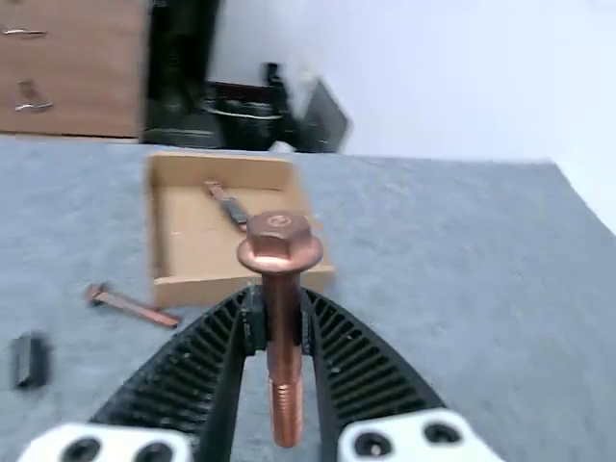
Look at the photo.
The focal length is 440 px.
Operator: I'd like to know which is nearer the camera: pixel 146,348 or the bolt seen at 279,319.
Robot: The bolt seen at 279,319.
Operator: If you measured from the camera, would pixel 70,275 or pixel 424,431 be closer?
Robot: Pixel 424,431.
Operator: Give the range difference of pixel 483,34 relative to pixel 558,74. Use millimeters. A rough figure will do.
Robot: 100 mm.
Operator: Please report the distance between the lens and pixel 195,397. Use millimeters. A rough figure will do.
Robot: 89 mm.
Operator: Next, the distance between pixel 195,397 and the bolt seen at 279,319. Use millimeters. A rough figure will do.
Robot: 39 mm.
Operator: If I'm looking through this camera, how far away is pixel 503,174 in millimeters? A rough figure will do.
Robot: 640 mm.
